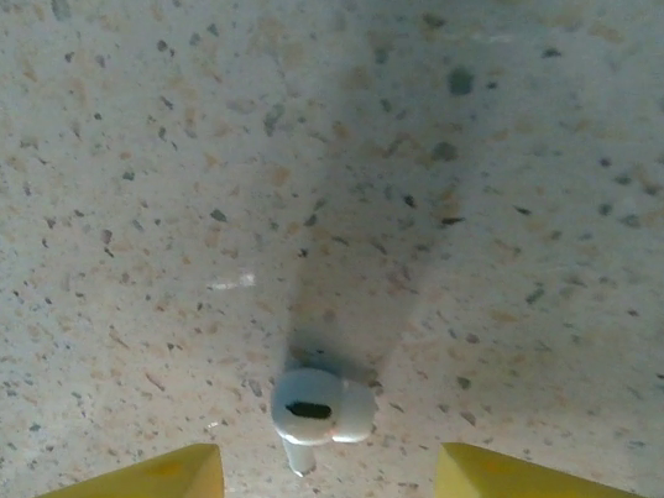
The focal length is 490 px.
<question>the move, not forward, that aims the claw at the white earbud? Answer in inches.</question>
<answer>Left by 0.1 inches and up by 0.3 inches</answer>
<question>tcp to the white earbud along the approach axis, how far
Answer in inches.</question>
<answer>0.3 inches</answer>
